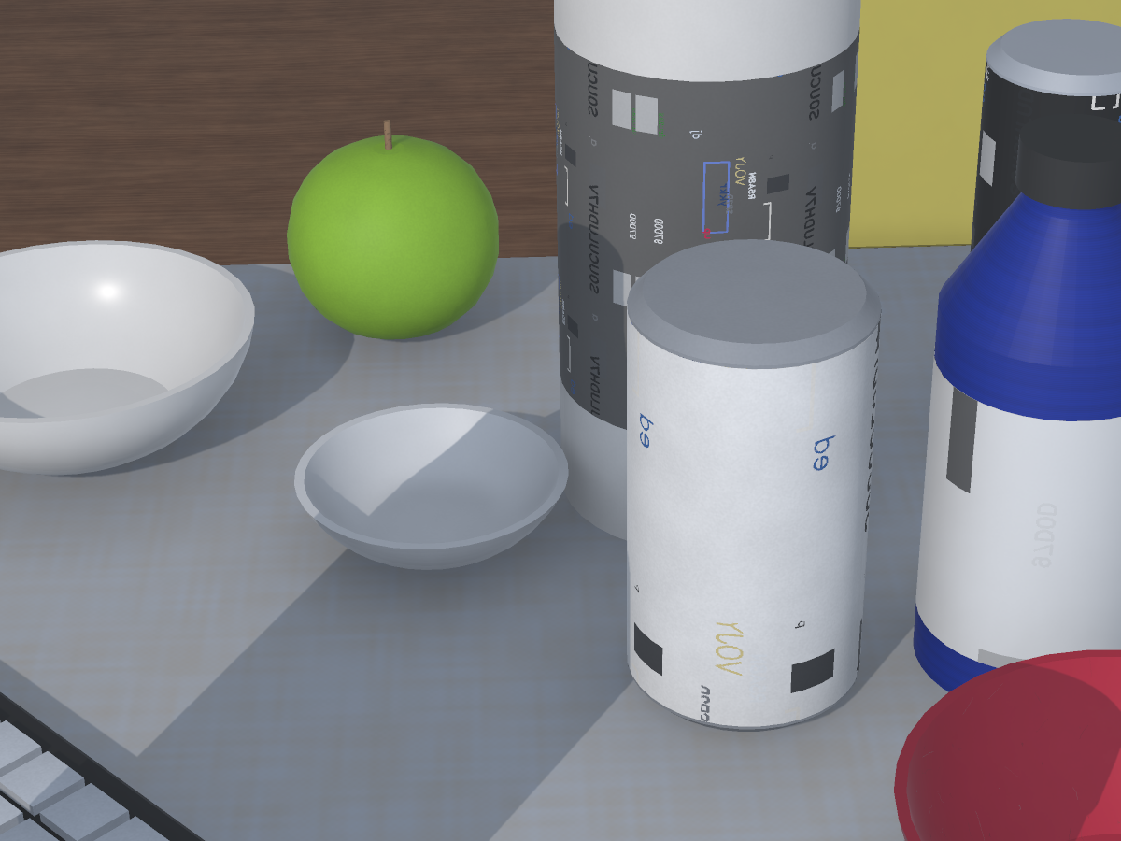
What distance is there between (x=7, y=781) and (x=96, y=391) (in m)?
0.224

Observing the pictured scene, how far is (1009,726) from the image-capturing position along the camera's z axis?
622 mm

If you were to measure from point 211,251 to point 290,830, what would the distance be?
202.0cm

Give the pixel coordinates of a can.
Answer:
[748, 480]

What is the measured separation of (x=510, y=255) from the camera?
2.593 metres

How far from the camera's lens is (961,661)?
0.672m

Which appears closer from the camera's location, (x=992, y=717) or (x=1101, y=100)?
(x=992, y=717)

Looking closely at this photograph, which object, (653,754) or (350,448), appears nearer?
(653,754)

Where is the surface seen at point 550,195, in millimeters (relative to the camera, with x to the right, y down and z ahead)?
(-11, -252, 2718)

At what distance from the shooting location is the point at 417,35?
3.134 m

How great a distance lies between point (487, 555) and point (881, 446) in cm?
15.0

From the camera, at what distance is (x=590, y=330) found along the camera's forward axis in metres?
0.722

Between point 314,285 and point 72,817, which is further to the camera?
point 314,285

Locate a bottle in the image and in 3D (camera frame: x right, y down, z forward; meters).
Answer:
(1028, 420), at (0.121, 0.000, 0.624)

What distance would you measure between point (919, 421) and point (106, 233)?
1.956 metres

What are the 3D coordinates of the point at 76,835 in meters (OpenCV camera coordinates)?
(-0.121, 0.104, 0.608)

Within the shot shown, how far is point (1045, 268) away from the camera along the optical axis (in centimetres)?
61.6

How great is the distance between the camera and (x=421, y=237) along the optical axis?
81.9 cm

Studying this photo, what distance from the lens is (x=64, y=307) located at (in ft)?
2.769
